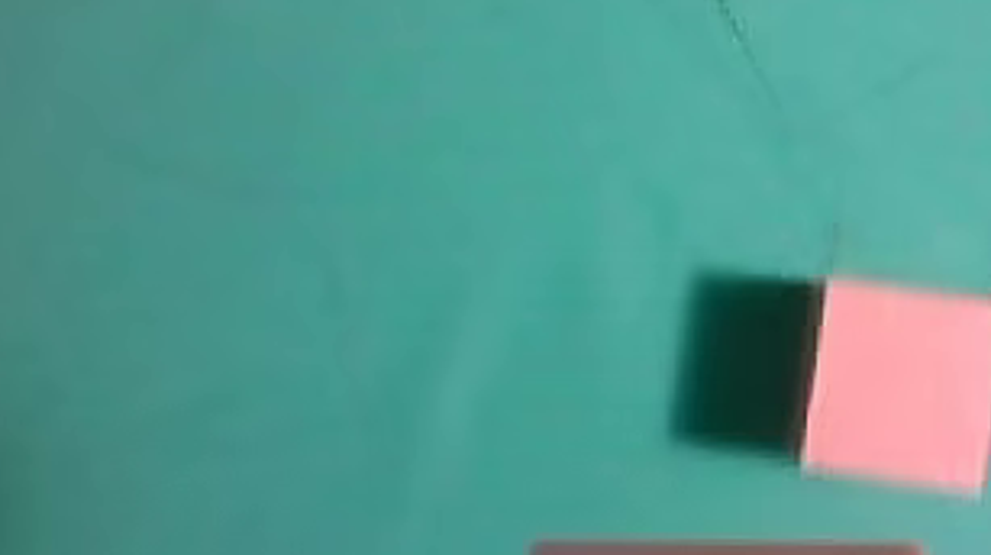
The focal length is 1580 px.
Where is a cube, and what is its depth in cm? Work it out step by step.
Position in the image: (905, 379)
Edge pixels: (891, 479), (918, 288)
Apparent span = √((918 − 891)² + (479 − 288)²) = 193 px
Physical span ≈ 3.3 cm
Distance from the camera = focal length × physical span / apparent span = 1580 × 3.3 / 193 = 27.0 cm
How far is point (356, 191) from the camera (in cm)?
28.4
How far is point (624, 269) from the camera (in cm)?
28.6
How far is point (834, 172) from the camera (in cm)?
28.9
